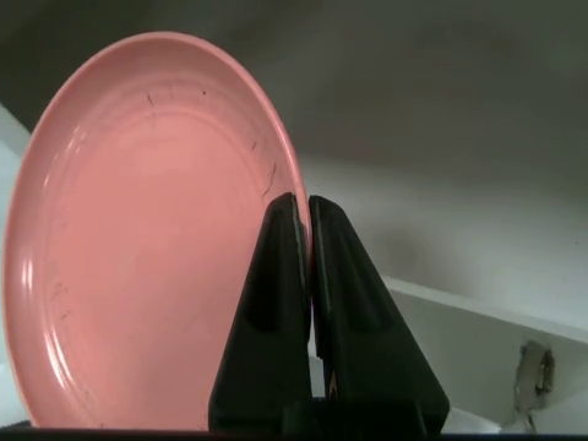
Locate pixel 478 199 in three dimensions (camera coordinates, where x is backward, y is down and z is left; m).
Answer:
(-0.256, -0.014, -0.115)

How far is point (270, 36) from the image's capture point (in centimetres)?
40.7

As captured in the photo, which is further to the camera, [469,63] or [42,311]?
[469,63]

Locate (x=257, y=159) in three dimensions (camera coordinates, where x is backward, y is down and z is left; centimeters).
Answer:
(-13.5, -2.1, 1.2)

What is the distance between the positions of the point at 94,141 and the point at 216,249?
0.083m

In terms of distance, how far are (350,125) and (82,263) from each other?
0.713ft

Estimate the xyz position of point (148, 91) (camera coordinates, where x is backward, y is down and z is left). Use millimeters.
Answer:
(-159, -53, 59)

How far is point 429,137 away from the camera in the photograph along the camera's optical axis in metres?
0.291

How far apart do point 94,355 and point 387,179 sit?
0.674 ft

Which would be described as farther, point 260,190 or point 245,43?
point 245,43

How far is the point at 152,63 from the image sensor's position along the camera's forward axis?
0.152 m

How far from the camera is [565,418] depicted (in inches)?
11.21

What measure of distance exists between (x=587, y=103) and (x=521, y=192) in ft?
0.300

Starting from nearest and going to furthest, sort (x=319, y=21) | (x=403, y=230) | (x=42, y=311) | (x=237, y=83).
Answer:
(x=237, y=83) → (x=42, y=311) → (x=403, y=230) → (x=319, y=21)

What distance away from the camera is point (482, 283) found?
0.228m

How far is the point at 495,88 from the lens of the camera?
303 mm

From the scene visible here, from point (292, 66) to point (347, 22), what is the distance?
0.245 feet

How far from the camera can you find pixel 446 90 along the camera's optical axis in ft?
1.026

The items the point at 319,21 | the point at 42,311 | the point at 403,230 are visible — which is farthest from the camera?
the point at 319,21

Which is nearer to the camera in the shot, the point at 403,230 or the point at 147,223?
the point at 147,223

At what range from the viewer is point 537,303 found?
8.54 inches

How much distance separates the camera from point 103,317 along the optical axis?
17.3cm

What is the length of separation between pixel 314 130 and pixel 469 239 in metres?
0.146
